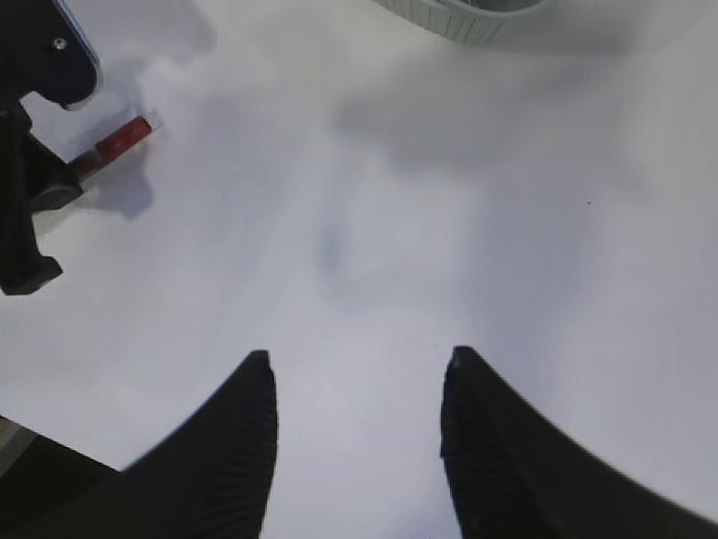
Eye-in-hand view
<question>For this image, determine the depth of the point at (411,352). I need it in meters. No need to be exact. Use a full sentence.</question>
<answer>The distance between the lens and the point at (411,352) is 0.35 metres.</answer>
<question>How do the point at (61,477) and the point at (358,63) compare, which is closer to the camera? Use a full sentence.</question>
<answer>Comparing the point at (61,477) and the point at (358,63), the smaller distance from the camera belongs to the point at (358,63).</answer>
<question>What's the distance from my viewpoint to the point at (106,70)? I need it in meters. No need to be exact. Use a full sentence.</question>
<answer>Looking through the camera, the point at (106,70) is about 0.35 metres away.</answer>
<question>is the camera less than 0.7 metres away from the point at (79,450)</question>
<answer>yes</answer>
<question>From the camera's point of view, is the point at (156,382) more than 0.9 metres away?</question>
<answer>no</answer>
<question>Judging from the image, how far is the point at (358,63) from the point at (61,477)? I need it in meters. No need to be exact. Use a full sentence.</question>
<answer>A straight line from the point at (358,63) to the point at (61,477) would be 0.36 metres long.</answer>
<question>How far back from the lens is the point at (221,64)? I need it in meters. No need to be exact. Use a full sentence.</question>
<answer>The distance from the camera to the point at (221,64) is 0.35 metres.</answer>
